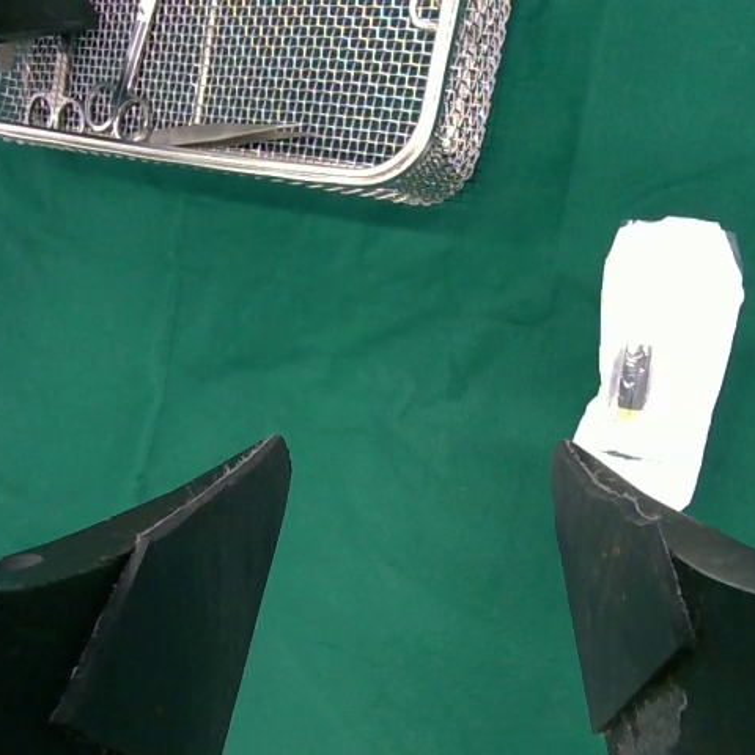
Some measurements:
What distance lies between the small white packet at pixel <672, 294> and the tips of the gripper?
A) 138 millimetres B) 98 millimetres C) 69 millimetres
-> A)
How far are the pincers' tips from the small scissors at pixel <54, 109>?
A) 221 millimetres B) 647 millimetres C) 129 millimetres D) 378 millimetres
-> D)
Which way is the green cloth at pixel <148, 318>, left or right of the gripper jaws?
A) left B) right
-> A)
